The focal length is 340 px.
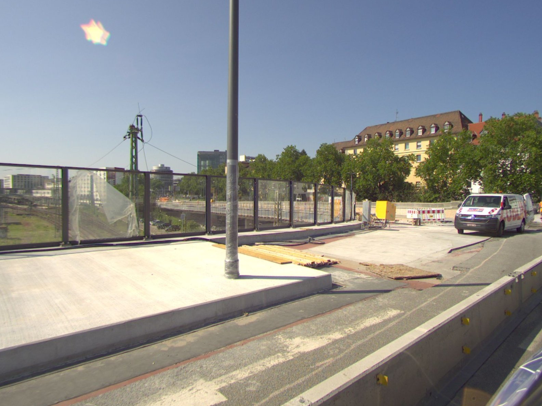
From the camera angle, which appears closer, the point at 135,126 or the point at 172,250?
the point at 172,250

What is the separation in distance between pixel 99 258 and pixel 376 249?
7636 mm

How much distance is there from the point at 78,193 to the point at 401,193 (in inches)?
2902

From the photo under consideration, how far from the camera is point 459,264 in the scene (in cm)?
797

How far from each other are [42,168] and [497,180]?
6528 cm

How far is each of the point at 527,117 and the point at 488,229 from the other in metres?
52.9

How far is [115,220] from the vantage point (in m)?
8.64

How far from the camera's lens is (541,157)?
178 ft

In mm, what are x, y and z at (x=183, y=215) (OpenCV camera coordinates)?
(-2622, 366, 10007)

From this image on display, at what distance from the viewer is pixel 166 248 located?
26.1 feet

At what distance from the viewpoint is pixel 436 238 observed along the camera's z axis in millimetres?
13990

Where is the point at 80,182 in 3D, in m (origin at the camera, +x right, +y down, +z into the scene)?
(-4.63, -0.47, 8.09)

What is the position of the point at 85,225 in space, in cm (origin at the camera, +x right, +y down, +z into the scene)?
(-455, 53, 818)

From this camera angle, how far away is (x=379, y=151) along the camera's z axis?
7865 cm

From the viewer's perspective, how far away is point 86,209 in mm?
8160

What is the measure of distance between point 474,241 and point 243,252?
10.3m

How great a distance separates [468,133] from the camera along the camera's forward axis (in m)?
65.4

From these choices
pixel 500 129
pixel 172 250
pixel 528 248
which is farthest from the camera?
pixel 500 129

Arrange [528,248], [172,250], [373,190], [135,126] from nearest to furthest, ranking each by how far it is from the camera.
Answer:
1. [172,250]
2. [528,248]
3. [135,126]
4. [373,190]

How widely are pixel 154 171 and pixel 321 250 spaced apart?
17.2 ft

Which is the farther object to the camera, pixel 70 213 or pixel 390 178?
pixel 390 178

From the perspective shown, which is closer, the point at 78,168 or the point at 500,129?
the point at 78,168

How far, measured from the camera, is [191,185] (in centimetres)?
1013
